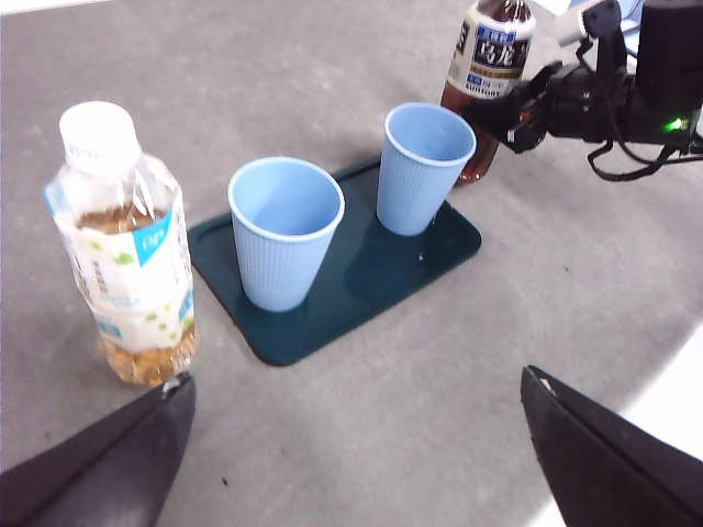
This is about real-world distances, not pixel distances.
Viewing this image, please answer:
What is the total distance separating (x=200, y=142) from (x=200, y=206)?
0.317 feet

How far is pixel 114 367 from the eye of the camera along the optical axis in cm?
35.5

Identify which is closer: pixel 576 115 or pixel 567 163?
pixel 576 115

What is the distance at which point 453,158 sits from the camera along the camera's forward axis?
1.570ft

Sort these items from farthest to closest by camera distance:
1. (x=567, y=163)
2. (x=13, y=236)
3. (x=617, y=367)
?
(x=567, y=163) → (x=617, y=367) → (x=13, y=236)

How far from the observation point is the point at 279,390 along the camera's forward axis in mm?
386

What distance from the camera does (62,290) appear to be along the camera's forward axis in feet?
1.32

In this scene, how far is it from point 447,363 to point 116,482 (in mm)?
363

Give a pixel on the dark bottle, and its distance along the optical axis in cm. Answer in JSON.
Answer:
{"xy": [494, 49], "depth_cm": 45.2}

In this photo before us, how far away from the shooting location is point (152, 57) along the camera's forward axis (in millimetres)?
614

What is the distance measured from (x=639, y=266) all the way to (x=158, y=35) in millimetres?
649

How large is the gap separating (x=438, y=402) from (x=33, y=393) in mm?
298

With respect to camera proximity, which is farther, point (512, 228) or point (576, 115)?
point (512, 228)

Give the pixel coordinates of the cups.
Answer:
(283, 235)

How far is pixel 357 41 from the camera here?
740 mm

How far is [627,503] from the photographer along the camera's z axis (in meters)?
0.08

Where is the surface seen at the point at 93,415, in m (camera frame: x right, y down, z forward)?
(-0.185, 0.105, 0.349)

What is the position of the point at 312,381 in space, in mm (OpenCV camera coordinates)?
(-38, 93, 396)

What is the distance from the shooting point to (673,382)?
1.528ft
